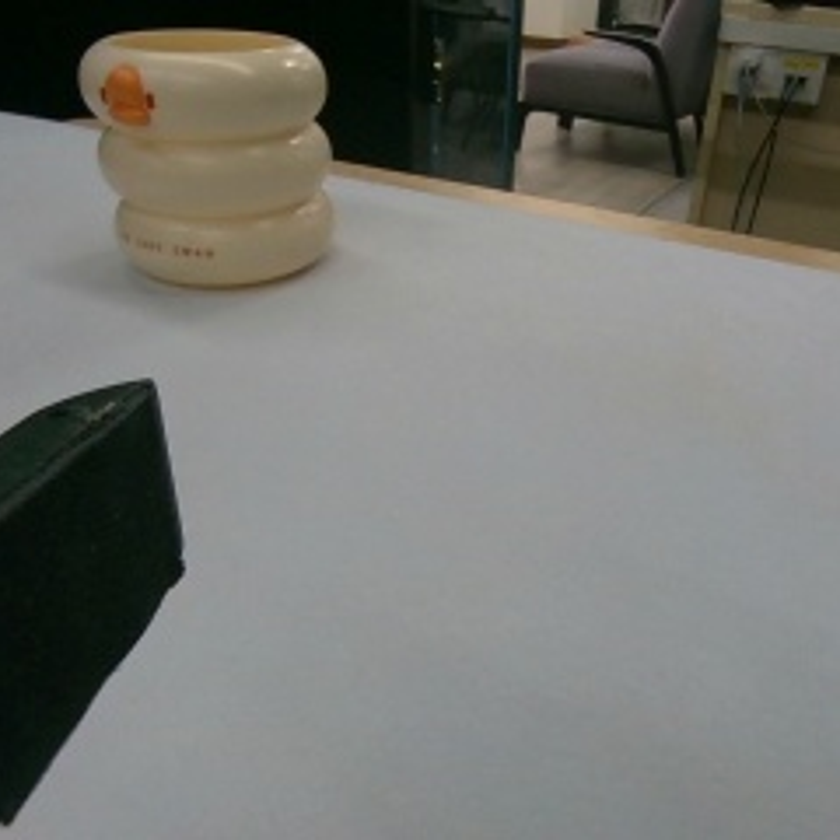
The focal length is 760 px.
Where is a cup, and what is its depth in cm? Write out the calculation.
Pixel: (204, 96)
Opposite edges: (100, 166), (326, 146)
Size in the image = √((326 - 100)² + (166 - 146)²) = 227 px
True size ≈ 9.8 cm
Distance from the camera = focal length · true size / size in the image = 760 · 9.8 / 227 = 32.8 cm
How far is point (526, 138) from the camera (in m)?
3.894
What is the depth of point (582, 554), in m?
0.212
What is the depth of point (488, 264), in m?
0.399
